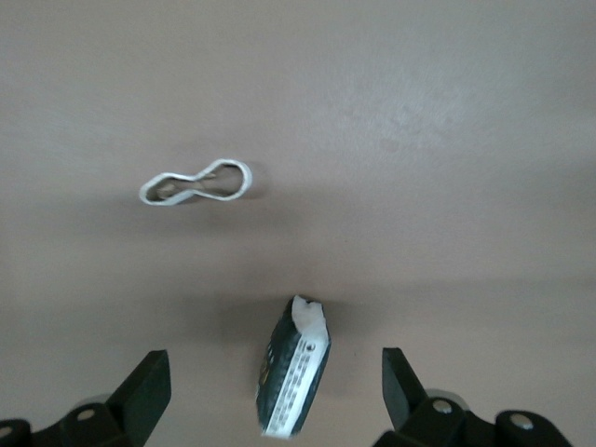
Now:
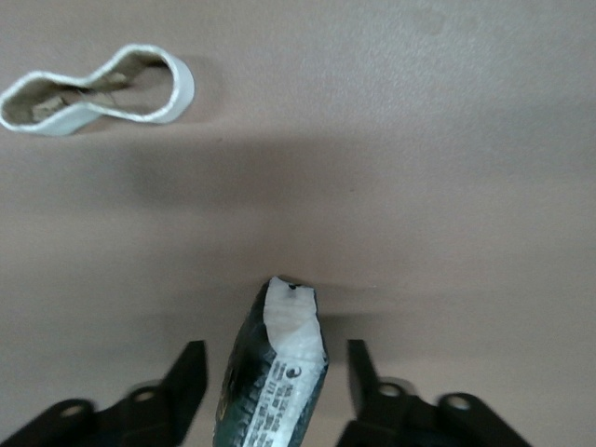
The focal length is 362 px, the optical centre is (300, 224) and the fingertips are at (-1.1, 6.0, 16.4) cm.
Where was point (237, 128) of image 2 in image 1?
[276, 202]
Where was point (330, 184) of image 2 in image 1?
[332, 237]
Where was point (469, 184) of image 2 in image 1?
[418, 238]
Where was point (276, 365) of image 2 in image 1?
[301, 342]
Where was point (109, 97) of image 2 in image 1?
[202, 184]
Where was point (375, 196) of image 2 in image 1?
[360, 244]
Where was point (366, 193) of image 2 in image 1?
[354, 242]
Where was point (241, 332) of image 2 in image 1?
[278, 326]
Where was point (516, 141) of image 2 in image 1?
[445, 211]
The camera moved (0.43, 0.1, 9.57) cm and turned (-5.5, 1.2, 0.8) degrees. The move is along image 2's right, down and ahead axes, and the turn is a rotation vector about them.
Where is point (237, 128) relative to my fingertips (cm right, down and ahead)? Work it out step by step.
Same point in image 1: (276, 202)
Lens distortion: small
Corrected for the turn = (276, 202) rotated by (5.5, -1.2, -0.8) degrees = (268, 167)
Shift in y = 167 - 128 = 39 px
Pixels from centre = 167 - 224 = -57 px
Depth = (focal length × move down - pixels from centre × move ahead) / shift = (362 × 0.1 - (-57) × 9.57) / 39 = (36.2 - (-545.49)) / 39 = 581.69 / 39 = 14.9 cm
Right of the camera = (x - centre x) × depth / focal length = (237 - 300) × 14.9 / 362 = -2.6 cm
Down from the camera = (y - centre y) × depth / focal length = (128 - 224) × 14.9 / 362 = -4.0 cm
From the fingertips = (right, down, depth) - fingertips = (-2.6, -4.0, 14.9) - (-1.1, 6.0, 16.4) = (-1.5, -10.0, -1.5) cm
Between the fingers? no
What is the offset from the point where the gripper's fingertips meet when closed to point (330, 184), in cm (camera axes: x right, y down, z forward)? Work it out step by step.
Same point in image 1: (332, 237)
Lens distortion: small, but the shift is too small to rely on once the turn is undone
Estimated depth ≈ 15.3 cm
Right of the camera = (x - centre x) × depth / focal length = (330 - 300) × 15.3 / 362 = 1.3 cm
Down from the camera = (y - centre y) × depth / focal length = (184 - 224) × 15.3 / 362 = -1.7 cm
From the fingertips = (right, down, depth) - fingertips = (1.3, -1.7, 15.3) - (-1.1, 6.0, 16.4) = (2.4, -7.7, -1.1) cm
Between the fingers? no
